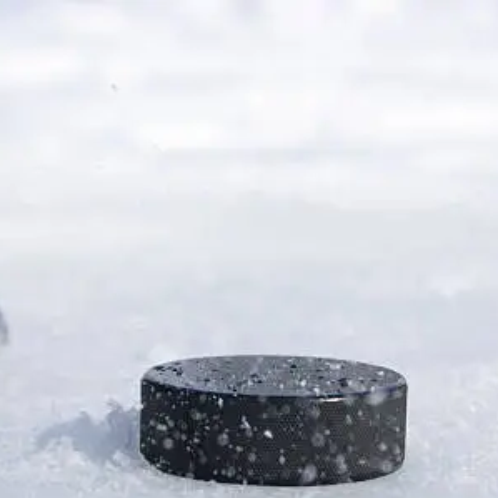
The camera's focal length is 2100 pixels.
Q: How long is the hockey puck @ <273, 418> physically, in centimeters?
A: The overall length of the hockey puck @ <273, 418> works out to 7.6 cm.
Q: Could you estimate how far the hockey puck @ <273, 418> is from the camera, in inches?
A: In this image, the depth of the hockey puck @ <273, 418> is roughly 23.7 in.
